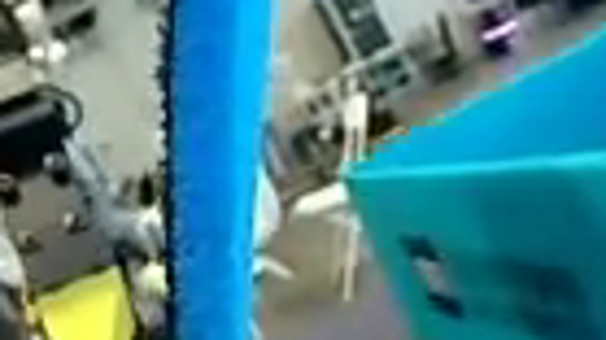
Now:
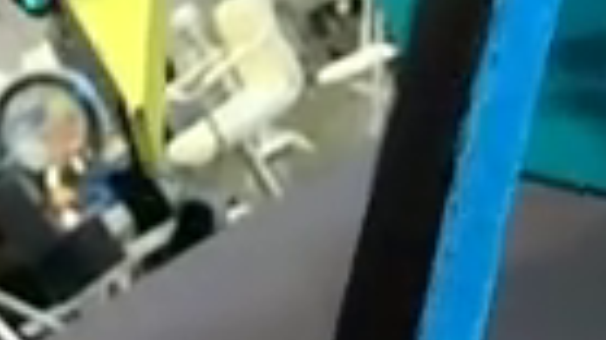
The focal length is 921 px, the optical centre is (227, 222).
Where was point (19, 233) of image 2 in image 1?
out of view
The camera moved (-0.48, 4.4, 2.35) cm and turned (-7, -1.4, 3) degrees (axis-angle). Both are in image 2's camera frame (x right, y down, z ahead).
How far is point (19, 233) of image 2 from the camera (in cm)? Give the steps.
Same point in image 1: out of view, so can't triangulate
Depth by eye ≈ 259.3 cm
